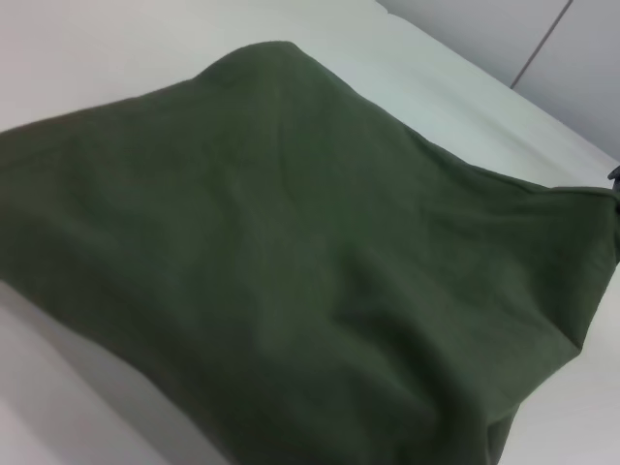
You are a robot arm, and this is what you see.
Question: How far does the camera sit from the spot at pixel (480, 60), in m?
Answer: 0.839 m, roughly.

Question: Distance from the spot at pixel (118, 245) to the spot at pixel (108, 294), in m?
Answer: Roughly 0.019 m.

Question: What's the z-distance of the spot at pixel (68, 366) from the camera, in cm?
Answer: Approximately 20.6 cm.

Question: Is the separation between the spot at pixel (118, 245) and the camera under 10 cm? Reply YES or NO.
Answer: NO

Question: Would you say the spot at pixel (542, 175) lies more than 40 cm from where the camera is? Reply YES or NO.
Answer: YES

